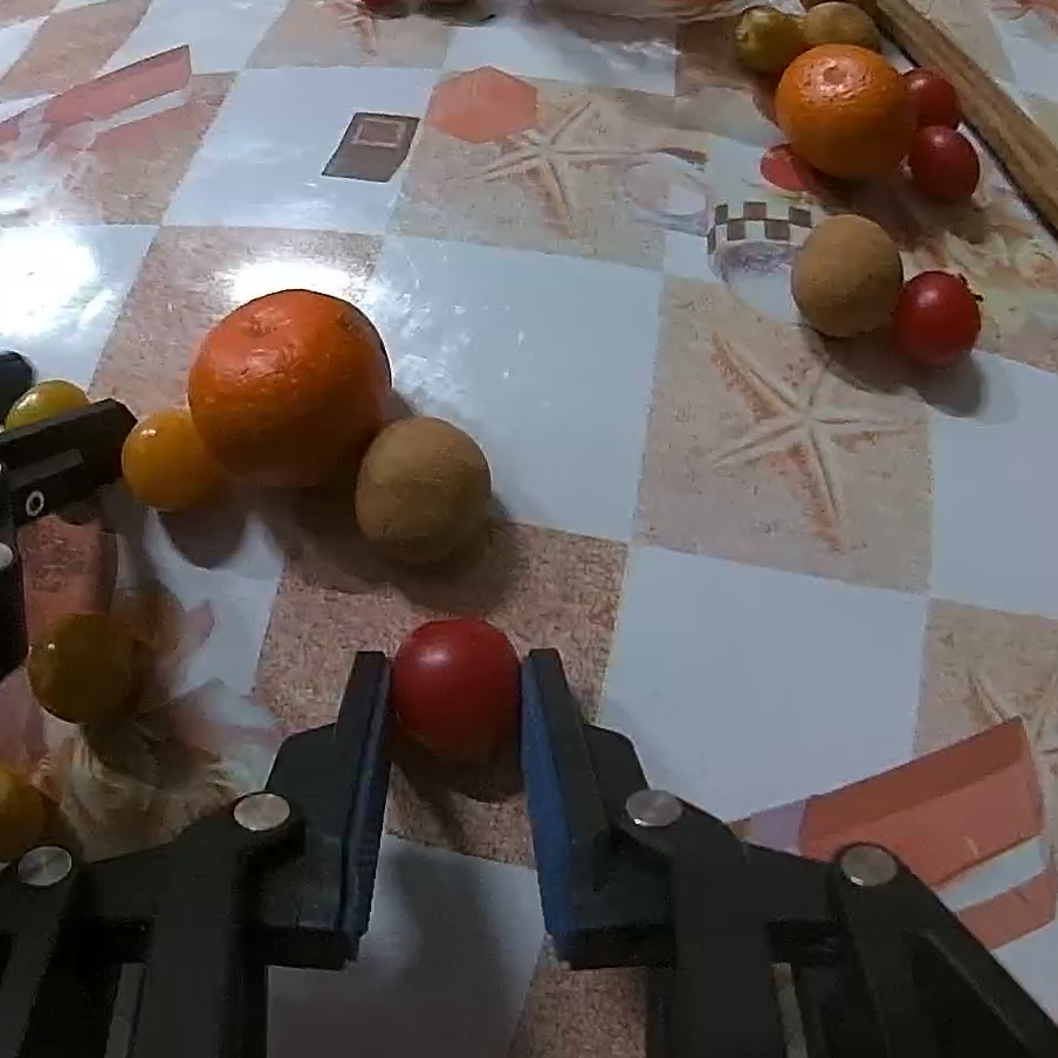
How wide is the brown kiwi, so I know how far to open the claw (millimetres)? Answer: 24
Please tell me the depth of the red cherry tomato as seen from the camera. Measure in millimetres. Answer: 112
Tell me the distance from the viewpoint to the orange. Measure in millimetres. Answer: 133
